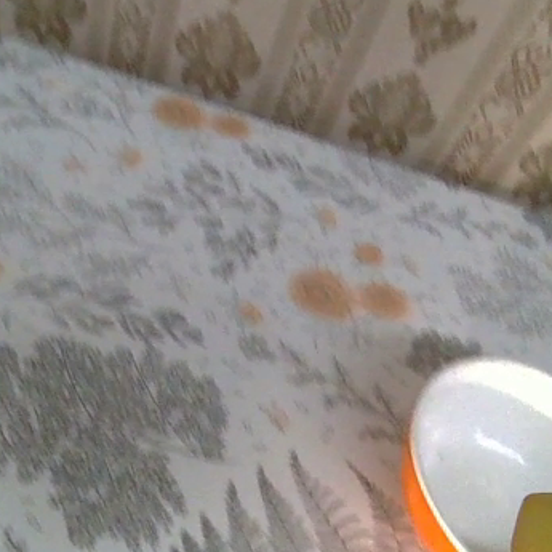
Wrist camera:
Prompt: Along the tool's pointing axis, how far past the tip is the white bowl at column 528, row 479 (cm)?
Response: 17.0 cm

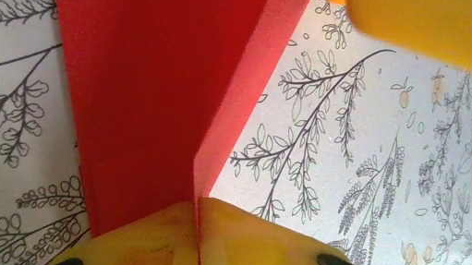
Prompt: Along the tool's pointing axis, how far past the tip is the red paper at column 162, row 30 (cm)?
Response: 1.7 cm

